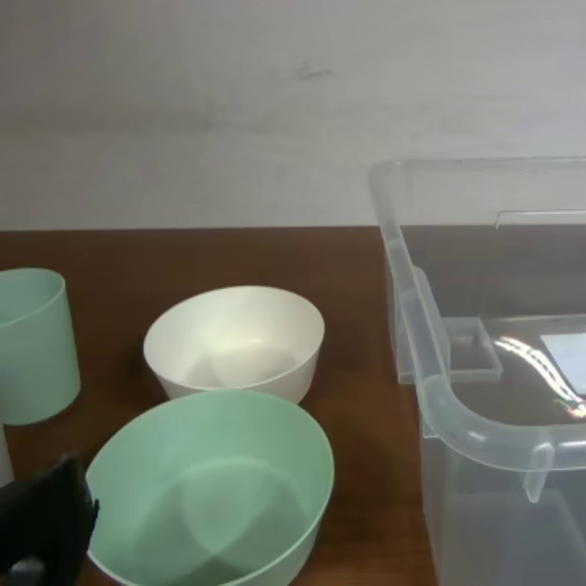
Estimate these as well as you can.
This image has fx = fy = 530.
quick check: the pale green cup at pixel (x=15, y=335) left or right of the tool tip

Left

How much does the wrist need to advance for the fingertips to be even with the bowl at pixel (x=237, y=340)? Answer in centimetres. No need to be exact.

About 28 cm

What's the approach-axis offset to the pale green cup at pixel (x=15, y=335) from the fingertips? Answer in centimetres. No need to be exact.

About 19 cm

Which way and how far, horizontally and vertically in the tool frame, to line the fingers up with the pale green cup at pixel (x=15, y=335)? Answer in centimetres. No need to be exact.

Left by 20 cm / down by 9 cm

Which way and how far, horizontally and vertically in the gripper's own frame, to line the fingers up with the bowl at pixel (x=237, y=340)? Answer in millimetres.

Left by 86 mm / down by 138 mm

